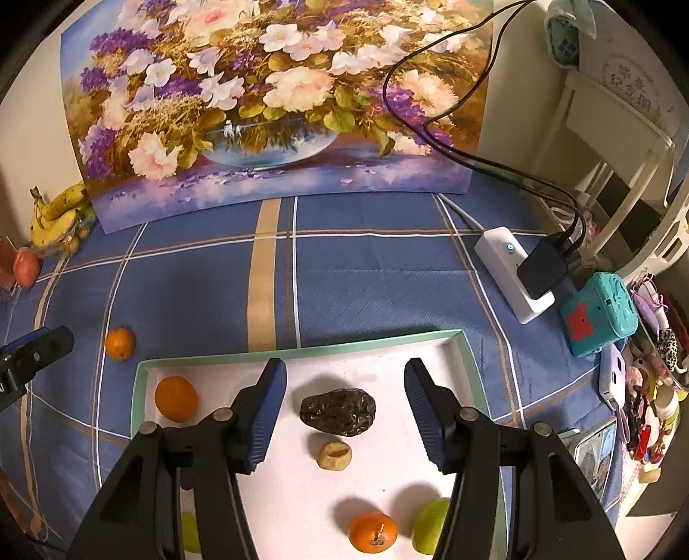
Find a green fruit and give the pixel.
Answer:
(430, 525)

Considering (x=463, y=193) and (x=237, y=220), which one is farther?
(x=463, y=193)

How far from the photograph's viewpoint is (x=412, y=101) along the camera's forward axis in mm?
243

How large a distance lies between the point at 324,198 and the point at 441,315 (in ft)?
0.667

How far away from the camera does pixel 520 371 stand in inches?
8.35

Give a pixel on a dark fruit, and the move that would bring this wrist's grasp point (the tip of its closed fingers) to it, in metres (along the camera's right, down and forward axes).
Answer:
[337,412], offset (-0.005, 0.045, 0.043)

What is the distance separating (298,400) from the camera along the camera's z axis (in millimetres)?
200

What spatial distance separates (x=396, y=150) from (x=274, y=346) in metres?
0.268

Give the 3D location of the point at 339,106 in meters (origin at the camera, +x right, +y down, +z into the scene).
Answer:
(-0.005, -0.215, 0.244)

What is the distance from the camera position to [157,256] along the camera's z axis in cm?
27.0

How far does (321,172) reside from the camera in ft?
1.000

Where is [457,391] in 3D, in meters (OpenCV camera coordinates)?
(0.099, 0.083, 0.205)

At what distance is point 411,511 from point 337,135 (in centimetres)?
38.4

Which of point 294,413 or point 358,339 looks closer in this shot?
point 294,413

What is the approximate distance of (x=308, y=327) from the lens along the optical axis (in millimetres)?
231

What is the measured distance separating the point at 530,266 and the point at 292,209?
28.0 cm

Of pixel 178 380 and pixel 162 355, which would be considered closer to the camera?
pixel 178 380

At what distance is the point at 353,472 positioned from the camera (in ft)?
0.564

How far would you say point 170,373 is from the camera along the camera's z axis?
0.195 meters
